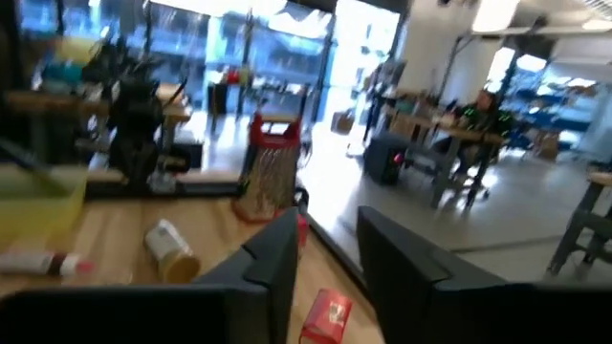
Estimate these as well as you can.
Is the spot at pixel column 166, row 37 in excess of 9 m from the lens? Reply YES or NO.
=> NO
Is the spot at pixel column 424, row 122 in excess of 8 m from the lens? Reply YES or NO.
=> NO
Is the spot at pixel column 348, row 114 in excess of 3 m from the lens? Reply YES or NO.
=> YES
Is the spot at pixel column 161, row 125 in excess of 0.2 m from the lens? Reply YES or NO.
=> YES
Is the spot at pixel column 38, row 128 in excess of 2.6 m from the lens? Reply YES or NO.
=> NO
Is the spot at pixel column 355, row 53 in excess of 8 m from the lens? Reply YES or NO.
=> NO
What depth does the camera see the spot at pixel column 532, row 188 at? Measure in m. Reply in plain English.
=> Approximately 4.27 m.
